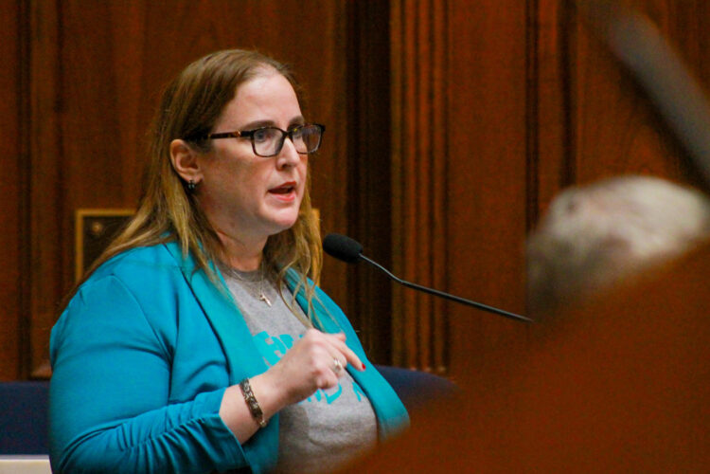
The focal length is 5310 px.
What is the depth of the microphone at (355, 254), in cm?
753.0
